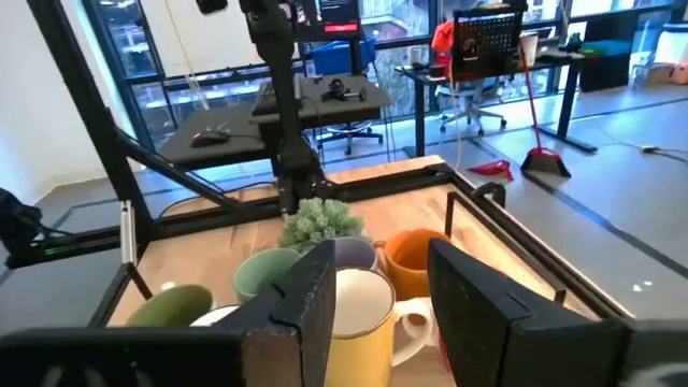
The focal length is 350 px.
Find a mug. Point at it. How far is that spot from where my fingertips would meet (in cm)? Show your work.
Where the fingertips would meet: at (384, 254), depth ≈ 10.9 cm
Mug: at (269, 264), depth ≈ 45.3 cm
Forward = object depth - fingertip depth = 45.3 - 10.9 = 34.4 cm
Right of the fingertips ≈ -11.6 cm
Down from the fingertips ≈ 7.2 cm
Distance = √(forward² + right² + down²) = √(34.4² + (-11.6)² + 7.2²) = 37.0 cm
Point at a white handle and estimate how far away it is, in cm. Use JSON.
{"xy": [412, 306], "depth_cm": 35.8}
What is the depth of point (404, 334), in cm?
39.1
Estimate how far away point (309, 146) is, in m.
0.76
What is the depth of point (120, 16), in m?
3.14
